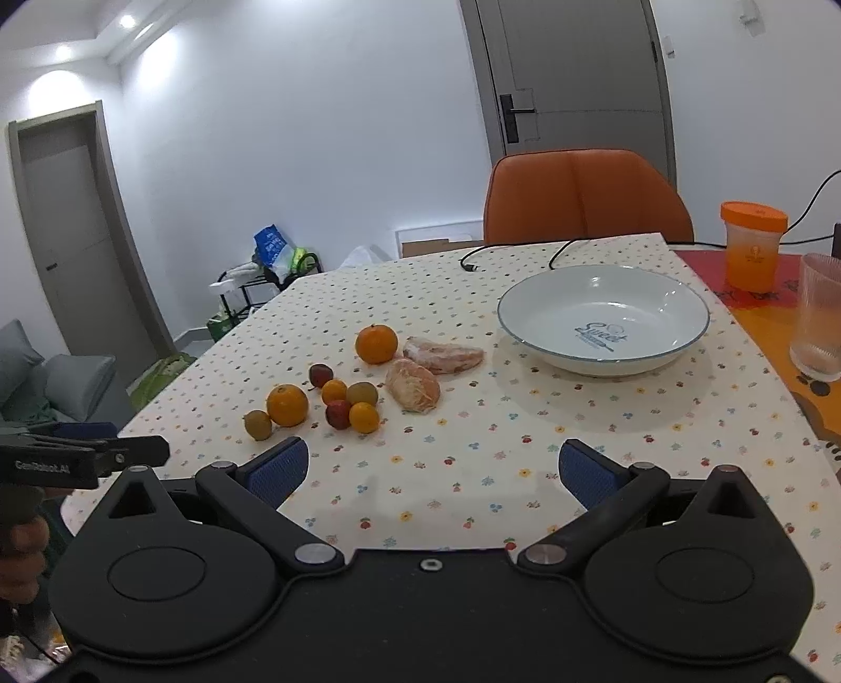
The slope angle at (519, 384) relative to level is 0 degrees.
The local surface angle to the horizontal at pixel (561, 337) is 2 degrees.
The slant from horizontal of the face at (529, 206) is 65 degrees.
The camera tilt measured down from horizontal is 28 degrees.
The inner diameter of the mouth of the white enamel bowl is 8 inches.
